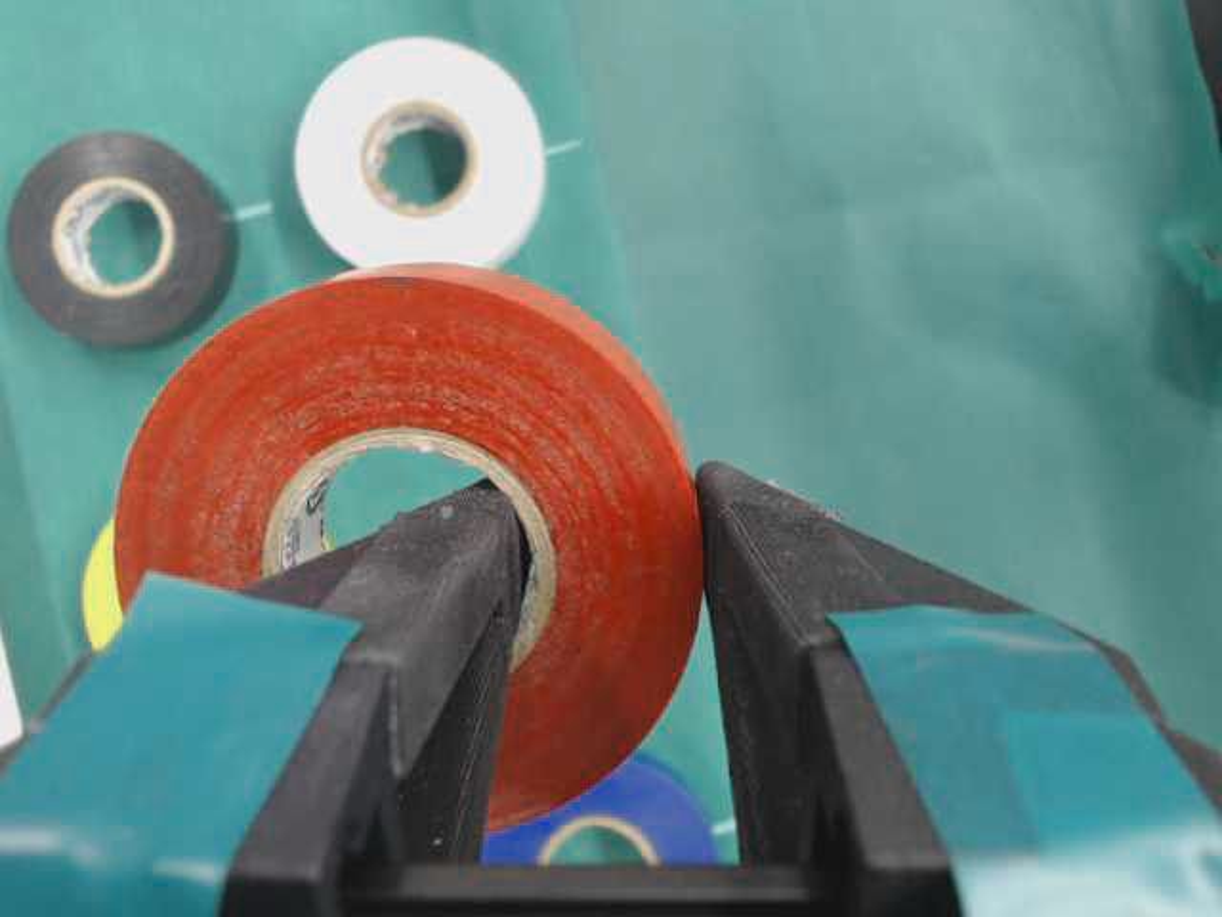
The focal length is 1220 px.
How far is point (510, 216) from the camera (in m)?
0.38
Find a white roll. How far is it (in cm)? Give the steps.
Pixel: (396, 86)
Edge pixels: (296, 152), (543, 152)
Span in the image = 543 - 296 = 247 px
Real span ≈ 7.8 cm
Depth = focal length × real span / span in the image = 1220 × 7.8 / 247 = 38.5 cm
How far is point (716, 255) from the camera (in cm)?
40.8
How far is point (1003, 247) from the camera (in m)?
0.41
